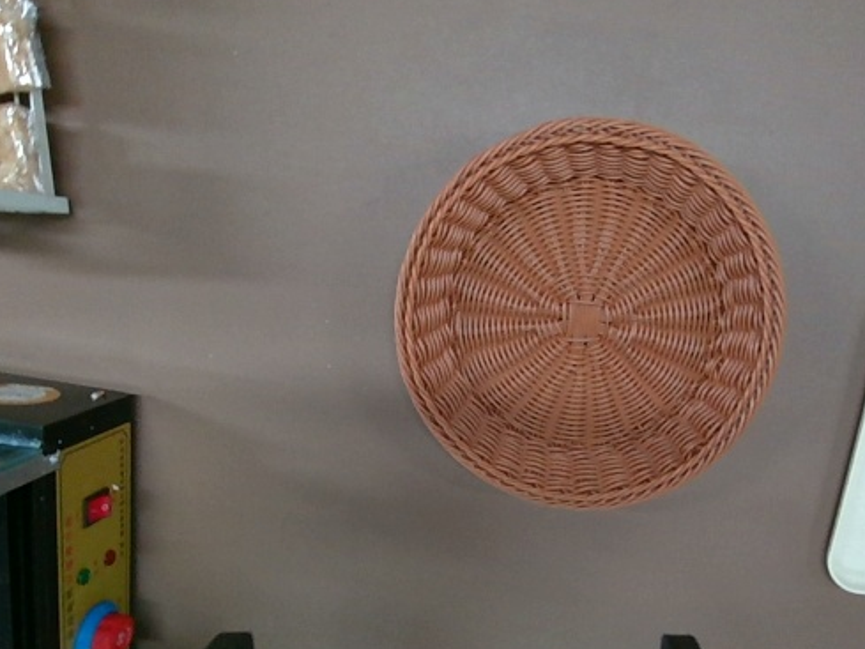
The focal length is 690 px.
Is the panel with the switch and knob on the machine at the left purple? No, it's yellow.
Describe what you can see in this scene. An empty woven basket sits on a plain grey-brown surface. At the lower left is part of a machine with a switch, small lights and a knob, and above it are some items in shiny clear wrapping on a pale rack or tray. The edge of a pale object shows at the right, and two dark tips poke in at the bottom.
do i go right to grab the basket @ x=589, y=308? yep
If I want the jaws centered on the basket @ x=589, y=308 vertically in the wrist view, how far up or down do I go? up 3.1 inches
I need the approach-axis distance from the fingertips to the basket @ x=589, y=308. 16.1 inches
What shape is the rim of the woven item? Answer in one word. Round
